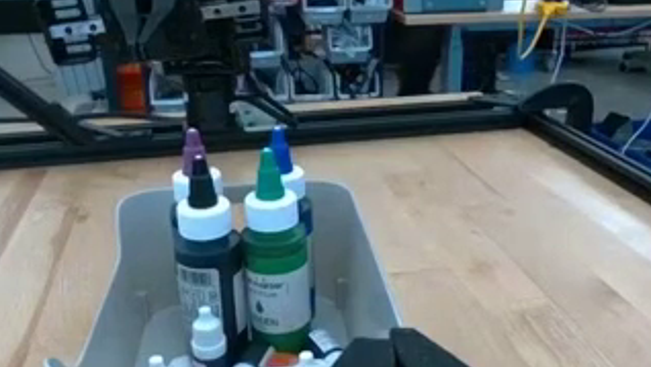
### What is the depth value of the surface at (465, 318)?
Options: 149.0 centimetres | 78.7 centimetres | 41.6 centimetres
41.6 centimetres

### Can you tell how far the surface at (510, 355) is from the camera?
Options: 37.7 centimetres | 24.6 centimetres
37.7 centimetres

### Tell me how far into the scene the surface at (44, 107) sits, measured from the camera.
Options: 633.9 centimetres | 302.6 centimetres | 144.5 centimetres | 69.0 centimetres
69.0 centimetres

### In this picture, how far from the camera is the surface at (547, 50)?
Options: 269.2 centimetres | 167.6 centimetres
269.2 centimetres

### Find the distance between the surface at (230, 33) and the camera.
Options: 83.1 centimetres | 57.1 centimetres
57.1 centimetres

